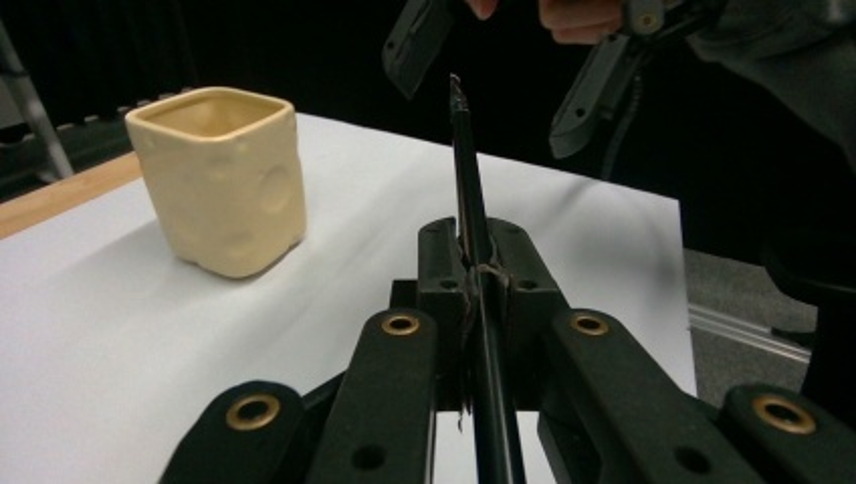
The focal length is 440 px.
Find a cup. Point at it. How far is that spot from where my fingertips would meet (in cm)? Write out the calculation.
Where the fingertips would meet: pixel (465, 271), depth ≈ 11.4 cm
Cup: pixel (225, 182), depth ≈ 26.5 cm
Ahead = object depth − fingertip depth = 26.5 − 11.4 = 15.1 cm
Right of the fingertips ≈ -13.3 cm
Down from the fingertips ≈ -4.4 cm
Total distance = √(ahead² + right² + down²) = √(15.1² + (-13.3)² + (-4.4)²) = 20.6 cm
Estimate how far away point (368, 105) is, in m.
1.16
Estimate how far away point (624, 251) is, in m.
0.38
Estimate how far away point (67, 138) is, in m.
1.84
